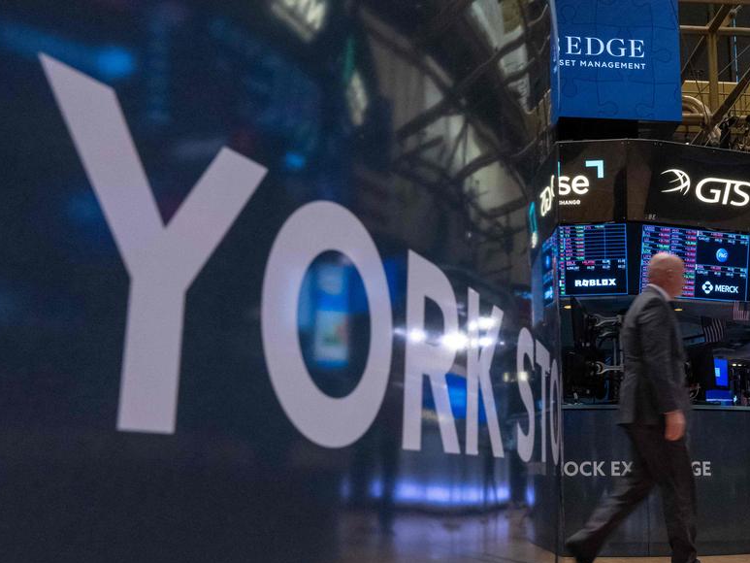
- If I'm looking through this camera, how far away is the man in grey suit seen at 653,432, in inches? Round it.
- 193in
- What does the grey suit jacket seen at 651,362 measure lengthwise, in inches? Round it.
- 27in
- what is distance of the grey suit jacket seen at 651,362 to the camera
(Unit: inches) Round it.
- 190in
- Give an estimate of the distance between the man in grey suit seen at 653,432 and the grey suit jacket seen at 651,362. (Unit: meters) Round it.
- 0.36m
